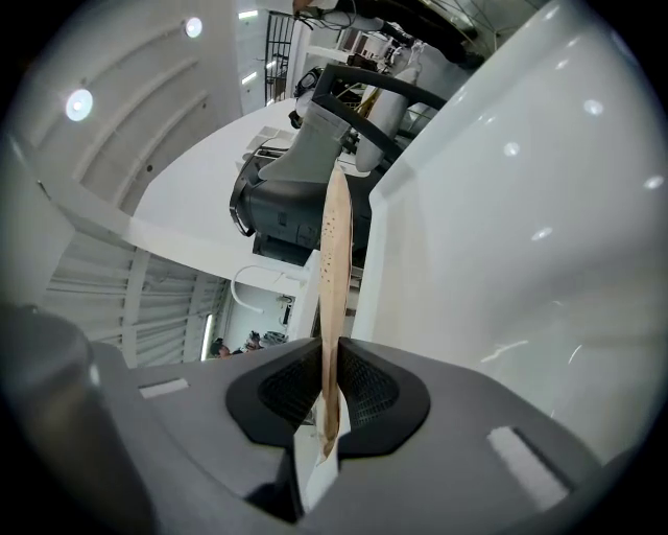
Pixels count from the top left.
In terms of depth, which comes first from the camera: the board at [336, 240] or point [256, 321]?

The board at [336, 240]

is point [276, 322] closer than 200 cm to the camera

No

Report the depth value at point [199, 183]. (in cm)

About 187.0 cm

